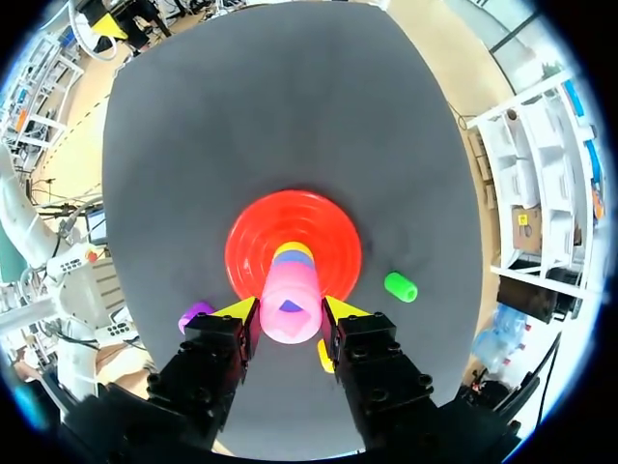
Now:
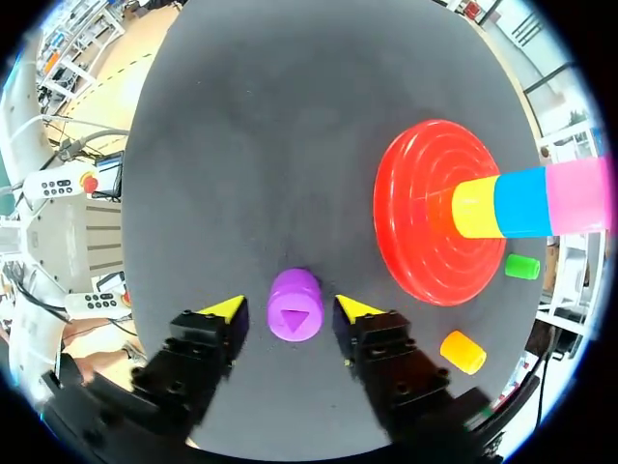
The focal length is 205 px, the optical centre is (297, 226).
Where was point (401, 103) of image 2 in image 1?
[241, 191]
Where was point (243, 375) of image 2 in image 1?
hidden
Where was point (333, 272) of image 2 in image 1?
[218, 305]
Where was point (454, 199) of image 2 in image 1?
[270, 264]
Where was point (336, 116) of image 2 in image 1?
[200, 219]
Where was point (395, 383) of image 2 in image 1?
on the gripper
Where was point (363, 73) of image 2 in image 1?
[215, 174]
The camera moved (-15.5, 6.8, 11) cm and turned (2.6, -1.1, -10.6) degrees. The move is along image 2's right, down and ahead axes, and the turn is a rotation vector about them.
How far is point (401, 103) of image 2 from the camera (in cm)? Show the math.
Same point in image 1: (241, 191)
Lens distortion: too large to triangulate
Depth ~ 14.7 cm
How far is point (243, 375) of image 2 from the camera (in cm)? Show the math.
Same point in image 1: hidden, so can't triangulate
Depth ~ 14.8 cm
